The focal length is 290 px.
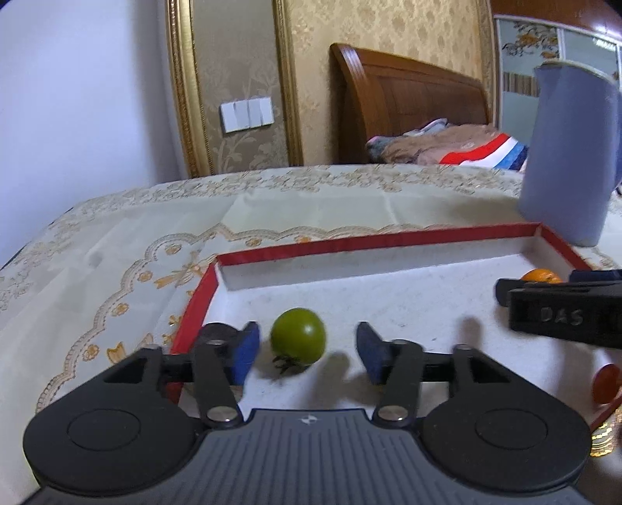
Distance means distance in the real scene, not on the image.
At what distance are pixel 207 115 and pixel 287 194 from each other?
1.678ft

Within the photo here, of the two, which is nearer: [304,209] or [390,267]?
[390,267]

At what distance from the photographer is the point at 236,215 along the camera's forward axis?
1.176 ft

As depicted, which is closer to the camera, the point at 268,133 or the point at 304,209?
the point at 304,209

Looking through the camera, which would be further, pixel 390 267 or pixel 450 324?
pixel 390 267

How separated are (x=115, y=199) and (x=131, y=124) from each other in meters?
0.312

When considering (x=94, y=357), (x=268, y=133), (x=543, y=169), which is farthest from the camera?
(x=268, y=133)

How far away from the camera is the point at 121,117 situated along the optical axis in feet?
2.063

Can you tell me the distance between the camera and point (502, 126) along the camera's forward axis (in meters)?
2.663

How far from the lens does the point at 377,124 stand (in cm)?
105.4

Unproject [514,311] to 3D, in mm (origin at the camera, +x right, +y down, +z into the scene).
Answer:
(99, 26, 112)

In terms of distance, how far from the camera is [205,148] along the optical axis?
754 millimetres

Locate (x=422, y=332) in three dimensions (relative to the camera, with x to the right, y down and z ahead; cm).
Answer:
(7.7, 5.0, 18.2)

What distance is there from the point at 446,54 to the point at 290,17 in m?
1.389

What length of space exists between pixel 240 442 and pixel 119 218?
18.85 inches

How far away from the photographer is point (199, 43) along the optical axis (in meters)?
0.608

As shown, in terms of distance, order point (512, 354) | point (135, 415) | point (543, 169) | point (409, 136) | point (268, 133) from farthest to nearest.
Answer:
1. point (409, 136)
2. point (268, 133)
3. point (543, 169)
4. point (512, 354)
5. point (135, 415)

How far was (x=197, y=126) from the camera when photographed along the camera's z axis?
708 mm

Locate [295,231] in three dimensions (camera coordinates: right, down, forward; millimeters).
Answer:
(-14, -29, 317)

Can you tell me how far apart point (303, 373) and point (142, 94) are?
2.835ft

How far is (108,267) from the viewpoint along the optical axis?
28.2 cm

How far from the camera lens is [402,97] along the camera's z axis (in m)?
1.156

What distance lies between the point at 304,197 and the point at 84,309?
0.308m
